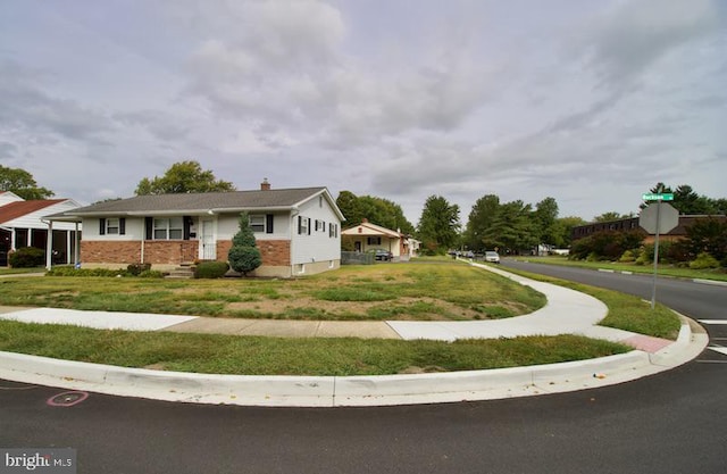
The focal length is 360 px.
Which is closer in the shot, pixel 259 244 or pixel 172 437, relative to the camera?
pixel 172 437

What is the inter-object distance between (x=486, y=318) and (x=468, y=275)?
10926mm

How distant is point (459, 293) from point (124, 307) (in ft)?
30.9

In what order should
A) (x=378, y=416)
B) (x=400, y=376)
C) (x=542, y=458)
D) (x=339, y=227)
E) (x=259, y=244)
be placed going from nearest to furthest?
1. (x=542, y=458)
2. (x=378, y=416)
3. (x=400, y=376)
4. (x=259, y=244)
5. (x=339, y=227)

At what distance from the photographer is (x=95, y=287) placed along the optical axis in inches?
502

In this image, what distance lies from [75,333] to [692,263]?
37876 mm

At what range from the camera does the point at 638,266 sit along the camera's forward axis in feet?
111

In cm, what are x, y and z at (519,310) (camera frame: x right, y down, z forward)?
(414, 196, 952)

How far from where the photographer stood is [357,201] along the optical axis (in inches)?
2781

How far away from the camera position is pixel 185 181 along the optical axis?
48.2 meters

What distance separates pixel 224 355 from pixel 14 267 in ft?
86.6

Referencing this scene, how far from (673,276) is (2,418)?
29563 mm

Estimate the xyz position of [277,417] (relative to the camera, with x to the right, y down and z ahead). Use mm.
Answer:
(-888, 1870, 3719)

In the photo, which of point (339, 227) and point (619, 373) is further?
point (339, 227)

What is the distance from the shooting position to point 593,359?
5316mm

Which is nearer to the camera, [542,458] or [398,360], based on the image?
[542,458]

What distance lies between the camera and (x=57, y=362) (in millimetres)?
4906

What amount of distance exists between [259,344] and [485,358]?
342 centimetres

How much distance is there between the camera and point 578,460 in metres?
3.00

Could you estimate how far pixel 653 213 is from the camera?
950 cm

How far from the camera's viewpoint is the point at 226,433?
3.39m

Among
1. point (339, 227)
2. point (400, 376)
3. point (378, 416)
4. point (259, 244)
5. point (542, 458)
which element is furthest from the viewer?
point (339, 227)

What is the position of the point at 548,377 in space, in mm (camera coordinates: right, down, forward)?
(2458, 1875, 4781)
